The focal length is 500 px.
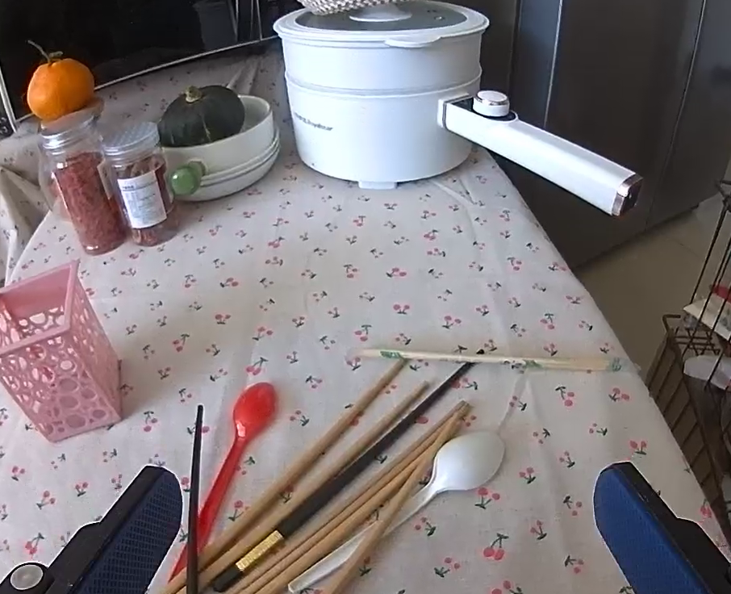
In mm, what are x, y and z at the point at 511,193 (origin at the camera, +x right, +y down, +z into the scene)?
(164, -119, 538)

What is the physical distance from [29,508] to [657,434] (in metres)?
0.450

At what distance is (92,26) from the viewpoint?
512mm

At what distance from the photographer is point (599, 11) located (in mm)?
517

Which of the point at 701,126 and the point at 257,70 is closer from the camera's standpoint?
the point at 257,70

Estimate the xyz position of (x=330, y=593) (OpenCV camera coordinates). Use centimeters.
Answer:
(-2.0, 15.7, 23.1)

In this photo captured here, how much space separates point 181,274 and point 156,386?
0.436 feet

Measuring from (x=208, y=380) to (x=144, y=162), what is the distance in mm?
229

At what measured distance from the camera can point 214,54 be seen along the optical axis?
0.674m

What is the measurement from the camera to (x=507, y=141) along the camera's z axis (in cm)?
43.0

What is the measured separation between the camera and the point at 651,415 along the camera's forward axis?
309 mm

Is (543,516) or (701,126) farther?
(701,126)

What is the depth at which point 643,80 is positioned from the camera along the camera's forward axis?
64.5 centimetres

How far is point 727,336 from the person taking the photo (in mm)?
405

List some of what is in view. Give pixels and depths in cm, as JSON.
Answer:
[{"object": "white spoon", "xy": [452, 470], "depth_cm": 28.1}, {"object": "pink perforated utensil holder", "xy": [52, 357], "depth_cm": 27.6}, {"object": "red spoon", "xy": [234, 446], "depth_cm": 31.1}]

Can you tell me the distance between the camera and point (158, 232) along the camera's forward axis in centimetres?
48.6

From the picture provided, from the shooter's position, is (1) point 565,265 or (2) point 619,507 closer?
(2) point 619,507

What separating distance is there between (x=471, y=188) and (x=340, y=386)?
0.301m
